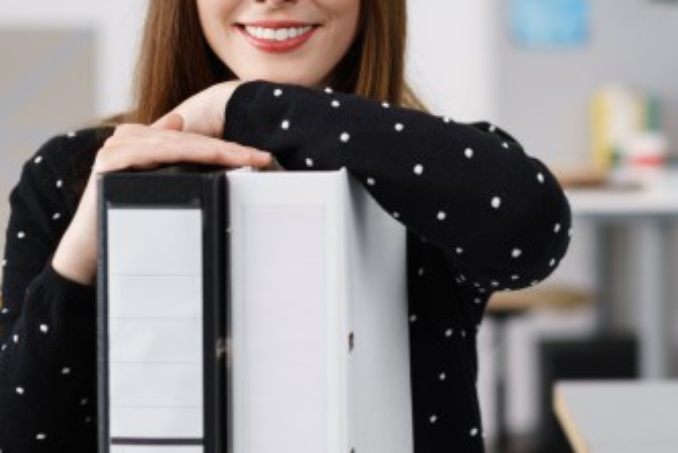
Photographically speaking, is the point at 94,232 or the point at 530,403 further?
the point at 530,403

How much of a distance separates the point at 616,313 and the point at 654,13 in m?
0.95

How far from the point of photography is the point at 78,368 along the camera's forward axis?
3.60ft

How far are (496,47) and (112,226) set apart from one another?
390 cm

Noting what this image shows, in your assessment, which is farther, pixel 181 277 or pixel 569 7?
pixel 569 7

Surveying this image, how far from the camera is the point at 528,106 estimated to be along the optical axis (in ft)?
15.5

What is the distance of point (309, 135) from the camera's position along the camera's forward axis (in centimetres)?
105

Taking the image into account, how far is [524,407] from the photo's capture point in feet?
16.1

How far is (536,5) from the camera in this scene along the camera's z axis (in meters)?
4.72

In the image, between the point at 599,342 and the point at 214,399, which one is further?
the point at 599,342

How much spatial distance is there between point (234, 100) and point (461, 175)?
6.7 inches

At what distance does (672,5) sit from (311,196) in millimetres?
3962

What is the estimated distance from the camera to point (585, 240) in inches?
191

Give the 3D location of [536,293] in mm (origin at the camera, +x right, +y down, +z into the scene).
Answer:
(523, 177, 4073)

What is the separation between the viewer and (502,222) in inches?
42.7

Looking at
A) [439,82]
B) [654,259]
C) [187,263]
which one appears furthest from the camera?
[439,82]

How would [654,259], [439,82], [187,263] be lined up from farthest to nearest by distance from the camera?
1. [439,82]
2. [654,259]
3. [187,263]

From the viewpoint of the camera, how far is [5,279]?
4.13ft

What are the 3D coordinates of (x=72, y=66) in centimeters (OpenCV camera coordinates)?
(-83, -50, 491)

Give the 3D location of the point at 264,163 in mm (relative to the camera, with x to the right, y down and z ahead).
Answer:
(-48, -41, 1012)

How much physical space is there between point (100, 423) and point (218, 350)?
0.08 metres

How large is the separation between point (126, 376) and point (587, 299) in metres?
3.28

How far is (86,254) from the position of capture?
1.06m
